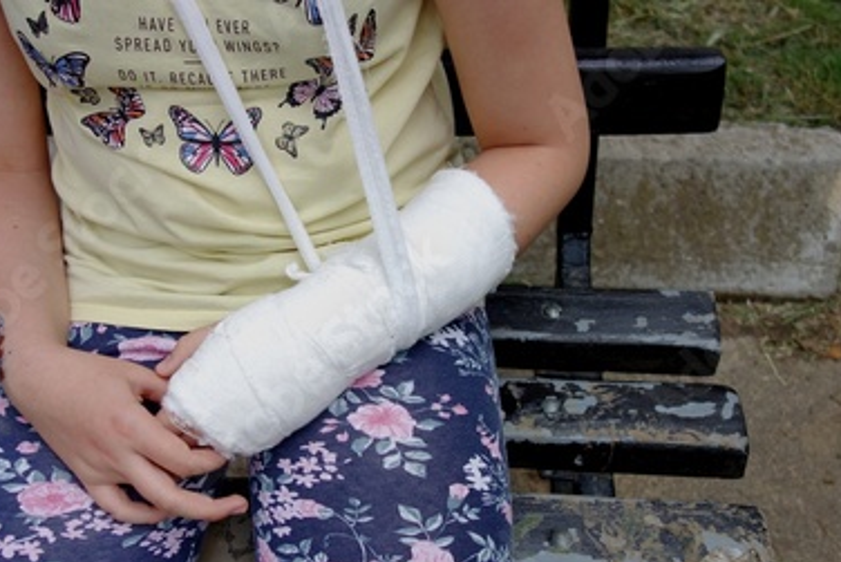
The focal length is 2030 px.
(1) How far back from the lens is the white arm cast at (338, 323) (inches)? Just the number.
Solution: 43.1
